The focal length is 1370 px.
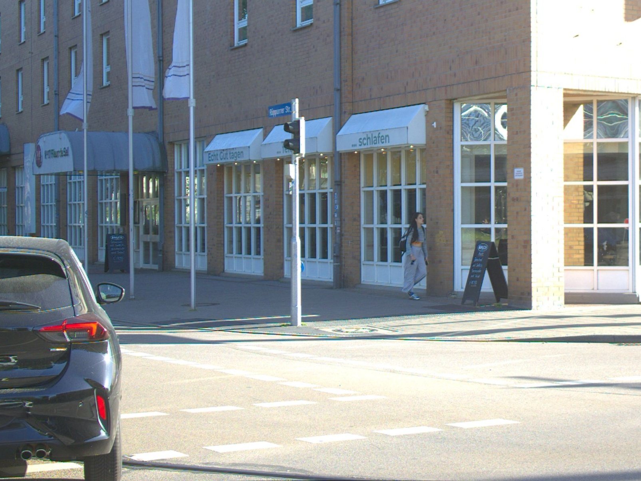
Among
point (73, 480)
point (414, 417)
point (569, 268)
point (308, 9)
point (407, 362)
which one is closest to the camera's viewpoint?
point (73, 480)

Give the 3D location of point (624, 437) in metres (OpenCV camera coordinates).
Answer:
(2.25, 1.44, 10.13)

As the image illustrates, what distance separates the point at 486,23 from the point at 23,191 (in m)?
36.7

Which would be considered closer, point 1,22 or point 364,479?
point 364,479

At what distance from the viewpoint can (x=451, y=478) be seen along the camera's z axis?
333 inches

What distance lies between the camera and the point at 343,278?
3107 cm

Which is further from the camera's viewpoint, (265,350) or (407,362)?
(265,350)

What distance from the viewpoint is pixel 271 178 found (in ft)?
115

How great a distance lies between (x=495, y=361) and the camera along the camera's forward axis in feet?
54.7

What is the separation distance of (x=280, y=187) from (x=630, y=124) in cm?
1066

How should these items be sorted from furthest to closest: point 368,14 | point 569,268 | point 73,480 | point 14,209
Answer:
point 14,209, point 368,14, point 569,268, point 73,480

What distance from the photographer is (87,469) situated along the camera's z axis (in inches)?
283

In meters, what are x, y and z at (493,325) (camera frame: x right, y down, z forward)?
(2.74, 1.33, 21.65)

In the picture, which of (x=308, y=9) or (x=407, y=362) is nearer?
(x=407, y=362)

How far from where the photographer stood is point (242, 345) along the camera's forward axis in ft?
63.5

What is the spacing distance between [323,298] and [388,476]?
18.8 metres

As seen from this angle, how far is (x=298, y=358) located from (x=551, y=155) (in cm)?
832

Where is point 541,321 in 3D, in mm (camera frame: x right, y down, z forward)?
(3540, 1292, 21967)

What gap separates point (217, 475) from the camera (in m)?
8.67

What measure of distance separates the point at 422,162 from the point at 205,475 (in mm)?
19915

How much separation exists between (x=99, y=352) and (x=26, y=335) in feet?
1.32

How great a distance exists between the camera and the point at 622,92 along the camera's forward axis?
979 inches

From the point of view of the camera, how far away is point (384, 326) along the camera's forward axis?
22065mm
